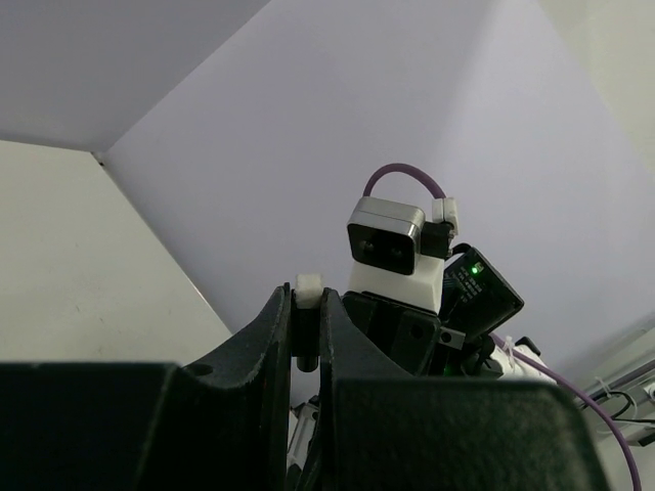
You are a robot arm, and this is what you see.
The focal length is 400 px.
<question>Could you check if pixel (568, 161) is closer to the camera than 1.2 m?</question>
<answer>yes</answer>
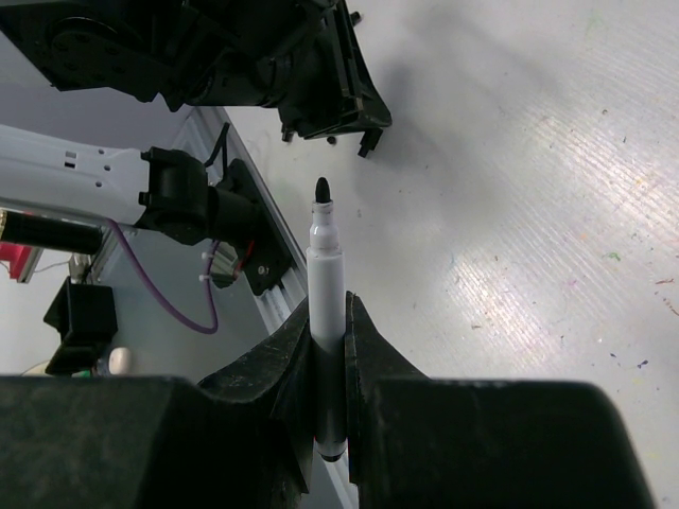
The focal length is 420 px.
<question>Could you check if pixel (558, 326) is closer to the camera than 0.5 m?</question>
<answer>yes</answer>
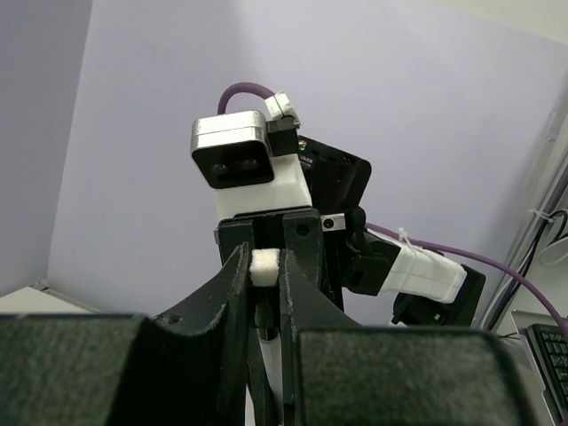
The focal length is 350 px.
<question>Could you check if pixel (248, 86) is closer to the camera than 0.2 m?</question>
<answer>no</answer>
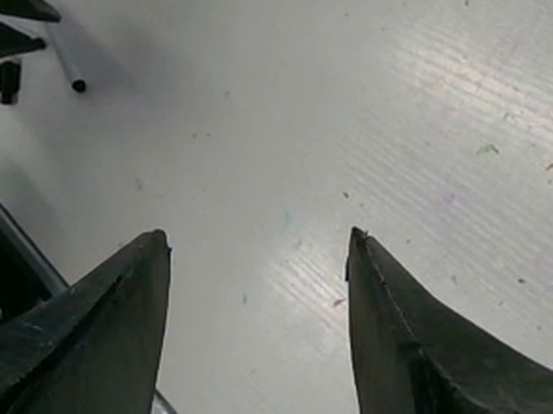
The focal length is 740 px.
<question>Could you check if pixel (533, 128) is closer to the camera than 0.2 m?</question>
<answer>no</answer>
